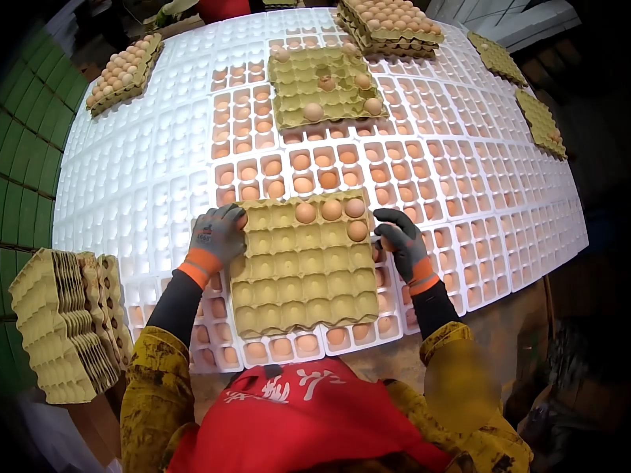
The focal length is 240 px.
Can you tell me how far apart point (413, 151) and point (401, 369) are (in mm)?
1318

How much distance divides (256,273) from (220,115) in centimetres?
44.5

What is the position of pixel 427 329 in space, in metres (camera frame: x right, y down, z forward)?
(0.190, 0.162, 0.365)

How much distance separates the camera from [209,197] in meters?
0.53

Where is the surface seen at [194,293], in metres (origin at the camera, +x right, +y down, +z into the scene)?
(-0.204, 0.093, 0.365)

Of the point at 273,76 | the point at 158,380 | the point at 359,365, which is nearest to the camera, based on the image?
the point at 158,380

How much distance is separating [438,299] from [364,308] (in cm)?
17.6

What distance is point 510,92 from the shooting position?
71.1 cm

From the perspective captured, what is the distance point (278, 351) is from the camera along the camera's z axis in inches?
20.08

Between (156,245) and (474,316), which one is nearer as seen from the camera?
(156,245)

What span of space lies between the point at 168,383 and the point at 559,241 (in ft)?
4.04

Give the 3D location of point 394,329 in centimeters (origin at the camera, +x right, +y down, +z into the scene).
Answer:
(18.8, 22.4, 53.4)

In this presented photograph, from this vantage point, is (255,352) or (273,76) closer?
(255,352)

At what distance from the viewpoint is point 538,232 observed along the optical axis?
0.59 m

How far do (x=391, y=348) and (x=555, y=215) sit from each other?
118.7cm

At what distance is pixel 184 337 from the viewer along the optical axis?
1.096ft

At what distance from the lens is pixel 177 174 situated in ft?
1.77

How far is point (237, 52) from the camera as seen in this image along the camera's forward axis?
623 millimetres

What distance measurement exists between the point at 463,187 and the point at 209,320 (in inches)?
29.61

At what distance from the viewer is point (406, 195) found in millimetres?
573

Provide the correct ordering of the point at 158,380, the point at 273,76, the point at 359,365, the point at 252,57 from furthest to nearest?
the point at 359,365, the point at 252,57, the point at 273,76, the point at 158,380

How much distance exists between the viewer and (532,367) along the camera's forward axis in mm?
1302

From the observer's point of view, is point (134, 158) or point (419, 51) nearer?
point (134, 158)
